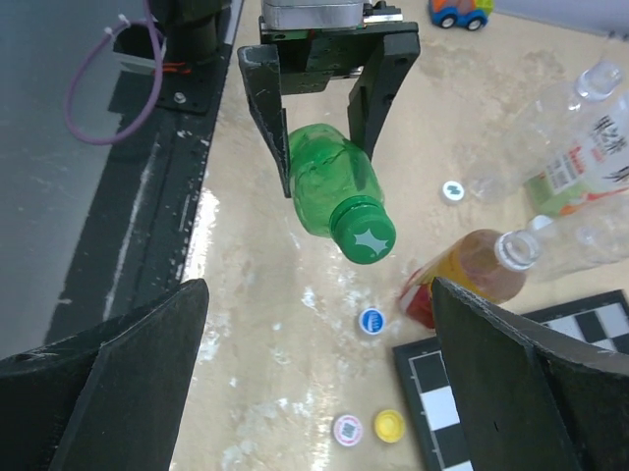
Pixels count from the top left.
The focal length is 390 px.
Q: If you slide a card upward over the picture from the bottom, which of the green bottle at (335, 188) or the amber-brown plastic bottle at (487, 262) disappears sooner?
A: the amber-brown plastic bottle
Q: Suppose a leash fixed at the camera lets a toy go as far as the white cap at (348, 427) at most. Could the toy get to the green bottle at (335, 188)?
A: yes
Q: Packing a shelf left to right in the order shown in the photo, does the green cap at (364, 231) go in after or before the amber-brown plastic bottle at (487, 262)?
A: before
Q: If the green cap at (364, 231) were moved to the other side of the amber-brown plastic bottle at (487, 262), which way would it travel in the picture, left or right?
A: right
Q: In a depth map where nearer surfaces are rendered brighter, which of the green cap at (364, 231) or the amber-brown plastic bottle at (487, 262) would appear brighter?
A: the green cap
